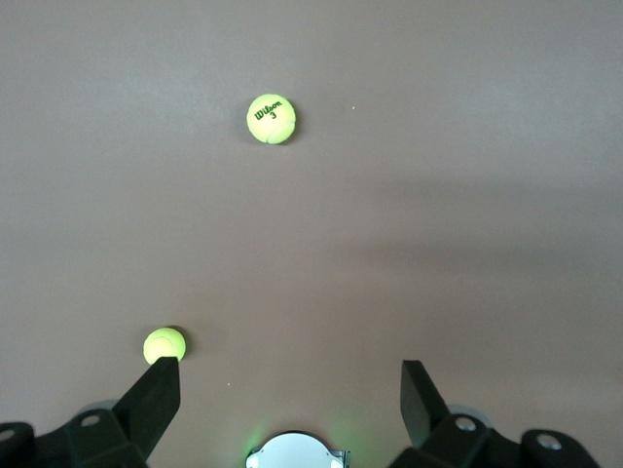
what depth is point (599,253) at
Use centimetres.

62.5

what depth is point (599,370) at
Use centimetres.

68.2

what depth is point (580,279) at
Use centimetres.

63.7

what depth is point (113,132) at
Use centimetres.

58.3

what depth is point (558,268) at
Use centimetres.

63.3

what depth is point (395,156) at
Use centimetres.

58.8

